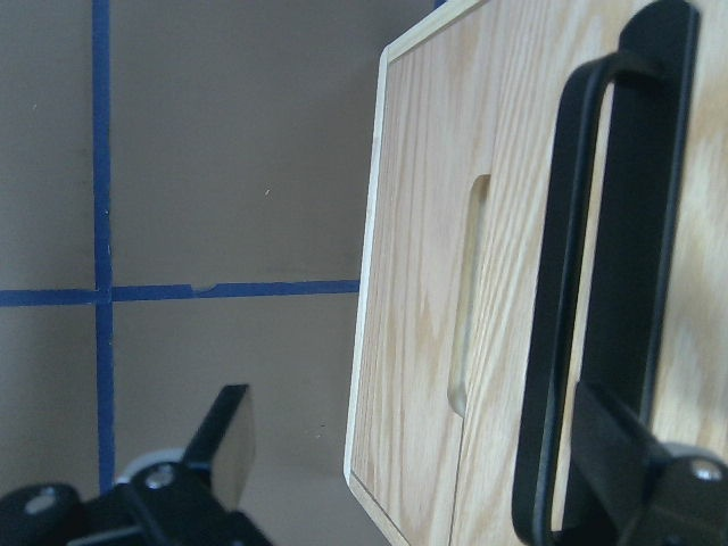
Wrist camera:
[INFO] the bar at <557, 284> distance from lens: 16.4 cm
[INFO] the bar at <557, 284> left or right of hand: right
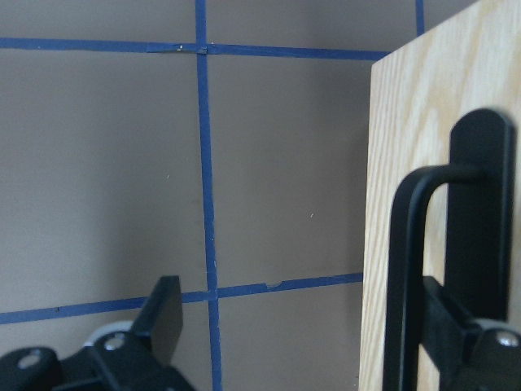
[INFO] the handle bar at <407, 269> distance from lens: 13.4 cm
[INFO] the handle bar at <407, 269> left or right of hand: right
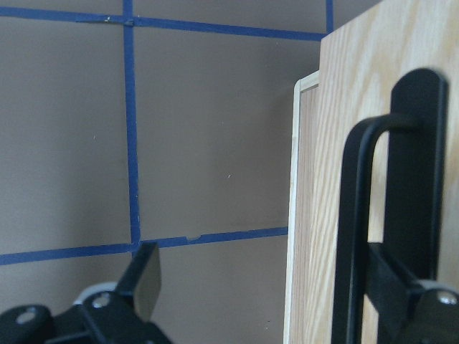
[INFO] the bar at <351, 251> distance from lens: 13.6 cm
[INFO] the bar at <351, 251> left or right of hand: right
